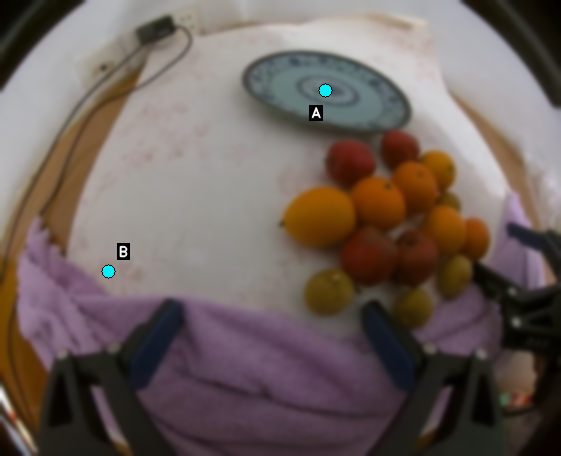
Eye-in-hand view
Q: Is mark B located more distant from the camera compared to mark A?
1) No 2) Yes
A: 1
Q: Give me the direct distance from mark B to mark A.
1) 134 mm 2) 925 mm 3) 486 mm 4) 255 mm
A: 4
